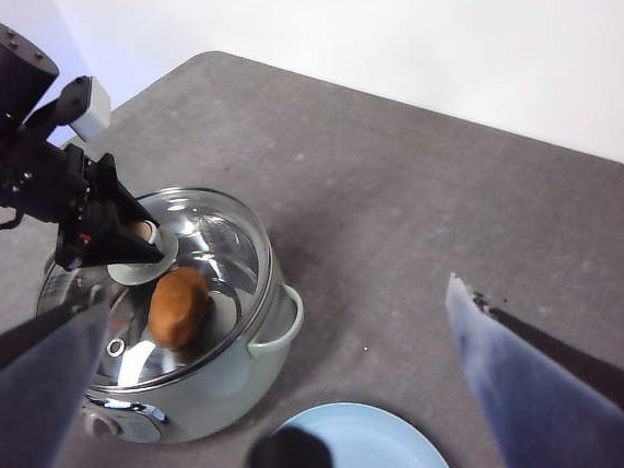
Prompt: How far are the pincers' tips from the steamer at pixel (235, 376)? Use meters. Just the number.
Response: 0.350

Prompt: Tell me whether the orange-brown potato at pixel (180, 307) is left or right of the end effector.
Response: left

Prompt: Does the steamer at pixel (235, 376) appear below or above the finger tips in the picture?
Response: below

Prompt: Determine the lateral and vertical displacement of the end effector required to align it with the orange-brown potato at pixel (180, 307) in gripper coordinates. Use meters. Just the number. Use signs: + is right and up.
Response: [-0.104, -0.211]

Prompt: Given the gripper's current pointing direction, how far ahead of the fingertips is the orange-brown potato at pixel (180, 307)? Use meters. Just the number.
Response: 0.321

